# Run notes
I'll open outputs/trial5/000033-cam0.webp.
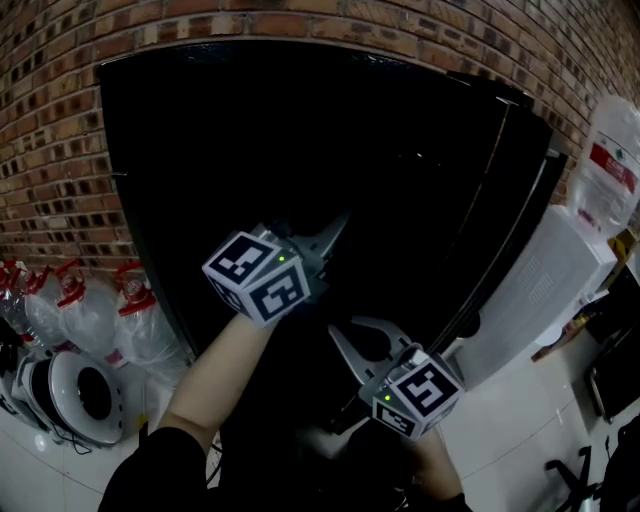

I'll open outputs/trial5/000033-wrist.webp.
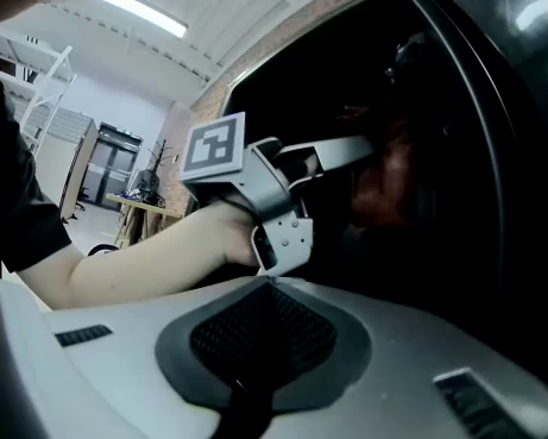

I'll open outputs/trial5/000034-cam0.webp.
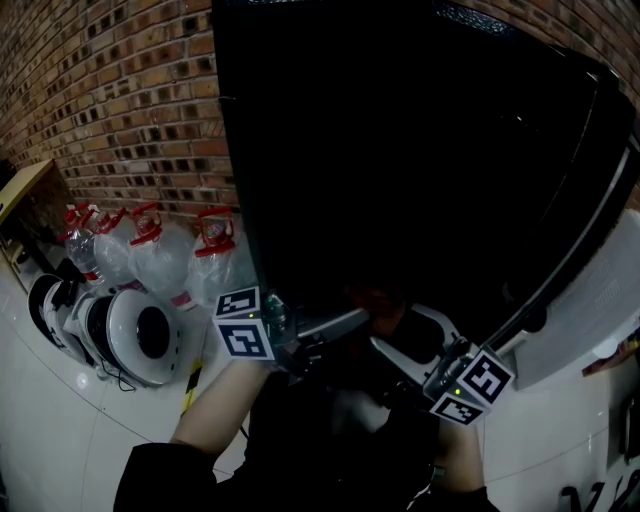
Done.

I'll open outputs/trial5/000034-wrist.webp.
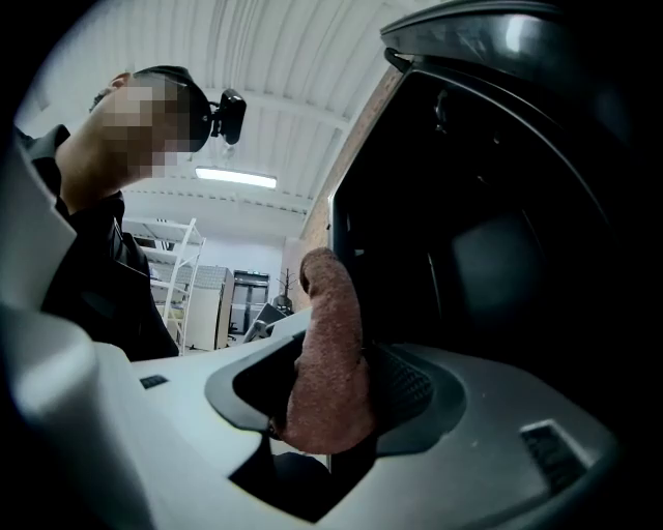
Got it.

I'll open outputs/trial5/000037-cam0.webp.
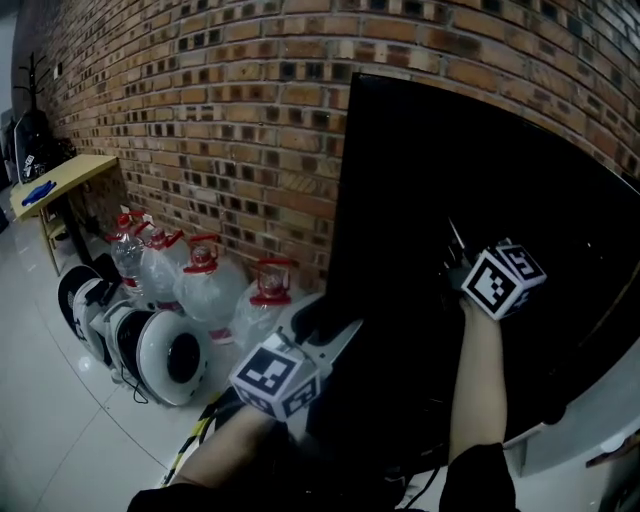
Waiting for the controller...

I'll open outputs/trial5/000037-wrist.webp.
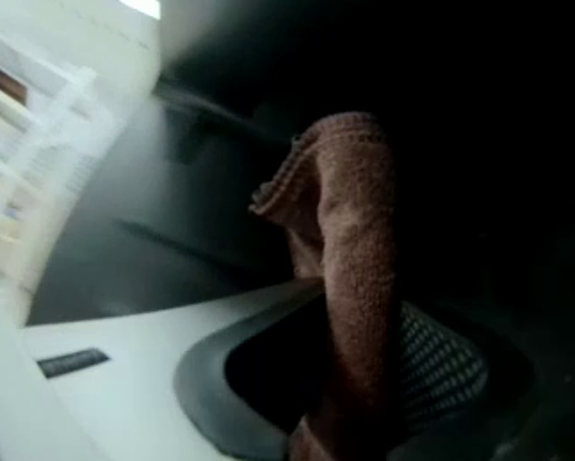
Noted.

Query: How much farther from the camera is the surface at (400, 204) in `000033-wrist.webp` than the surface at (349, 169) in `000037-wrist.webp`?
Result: 57 mm
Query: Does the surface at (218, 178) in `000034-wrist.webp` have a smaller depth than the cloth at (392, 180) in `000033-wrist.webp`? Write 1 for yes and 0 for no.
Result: 0
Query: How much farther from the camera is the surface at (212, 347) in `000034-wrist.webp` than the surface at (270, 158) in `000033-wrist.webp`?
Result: 2159 mm
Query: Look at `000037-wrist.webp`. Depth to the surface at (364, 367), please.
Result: 97 mm
